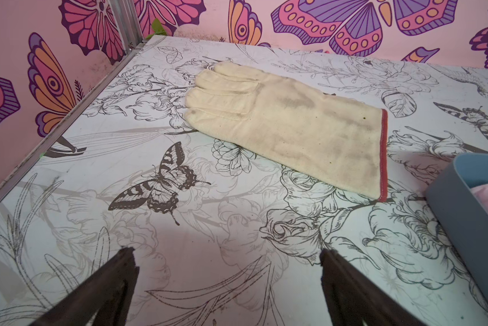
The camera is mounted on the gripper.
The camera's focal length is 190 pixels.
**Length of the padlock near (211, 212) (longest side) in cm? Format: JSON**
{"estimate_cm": null}

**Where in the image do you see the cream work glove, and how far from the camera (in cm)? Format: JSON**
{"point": [291, 125], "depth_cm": 22.2}

